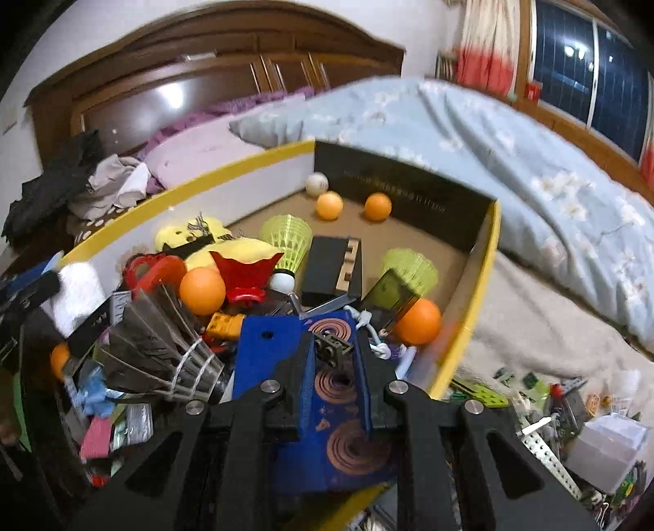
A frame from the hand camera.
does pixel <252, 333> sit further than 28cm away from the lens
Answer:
No.
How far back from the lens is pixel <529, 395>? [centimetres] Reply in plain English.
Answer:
Measured from the camera, pixel <529, 395> is 16.2cm away.
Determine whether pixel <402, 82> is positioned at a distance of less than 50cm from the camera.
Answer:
No.
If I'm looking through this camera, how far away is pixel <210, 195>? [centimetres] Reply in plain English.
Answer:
Pixel <210, 195> appears at a camera distance of 29.5cm.
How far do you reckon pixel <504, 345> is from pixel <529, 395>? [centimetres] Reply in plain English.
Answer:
The Euclidean distance from pixel <504, 345> to pixel <529, 395> measures 6.3cm.
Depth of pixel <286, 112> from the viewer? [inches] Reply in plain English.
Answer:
The distance from the camera to pixel <286, 112> is 21.4in.
